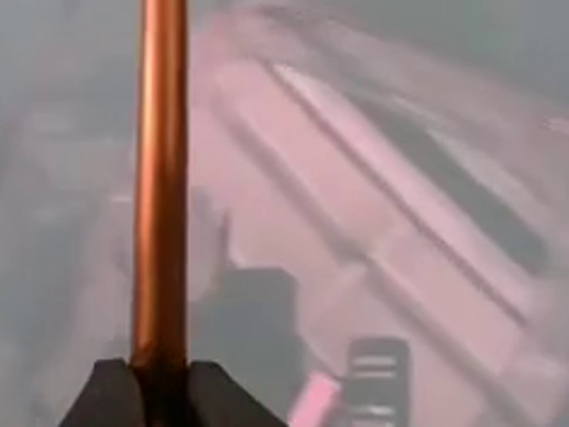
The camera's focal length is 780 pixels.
Can you tell how far the spot at pixel <355, 324> is from the camera? -> about 24.1 centimeters
Can you tell how far the spot at pixel <297, 355> is from the camera? -> about 23.9 centimeters
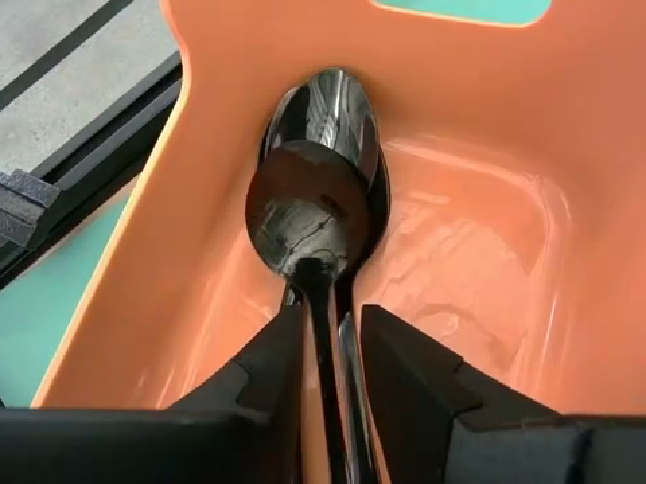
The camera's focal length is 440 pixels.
Can you tell how far the black spoon at <312, 200> is from the camera? -> about 12.2 centimeters
Can you tell how far the spot at pixel <360, 131> is from the camera? -> about 13.7 centimeters
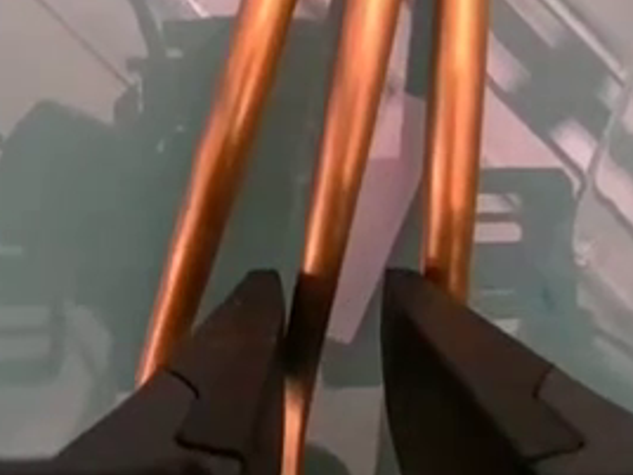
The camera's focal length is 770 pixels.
Can you tell how far the copper-gold spoon at <367, 38> is from the camera? -> about 11.0 centimeters
Can you tell how far the spot at pixel <128, 407> is from the camera? -> about 6.7 centimeters
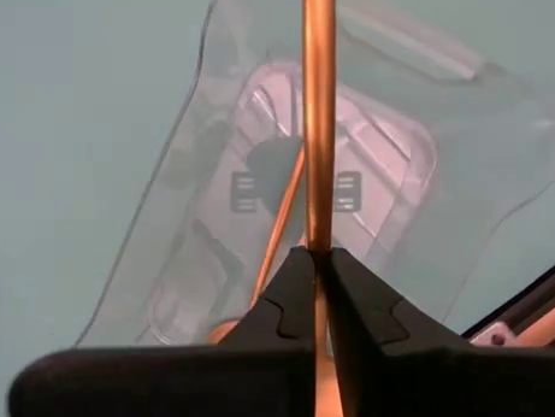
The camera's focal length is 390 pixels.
Can you tell how far the spot at pixel <505, 298> is from the camera? -> about 28.6 centimeters
Can you tell how far the spot at pixel <450, 125> is from the camera? -> about 27.4 centimeters
